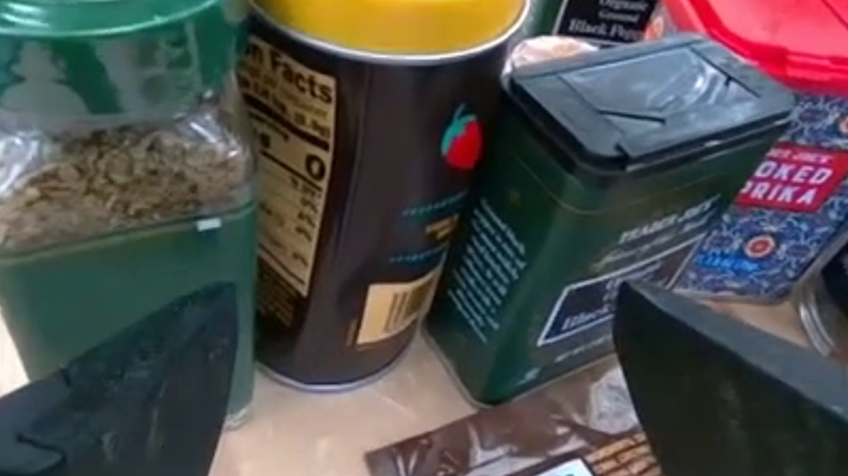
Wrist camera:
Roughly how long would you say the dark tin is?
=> around 93mm
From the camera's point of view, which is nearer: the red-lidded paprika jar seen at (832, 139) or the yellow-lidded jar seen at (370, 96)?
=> the yellow-lidded jar
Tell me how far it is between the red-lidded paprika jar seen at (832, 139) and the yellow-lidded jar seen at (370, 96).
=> around 124mm
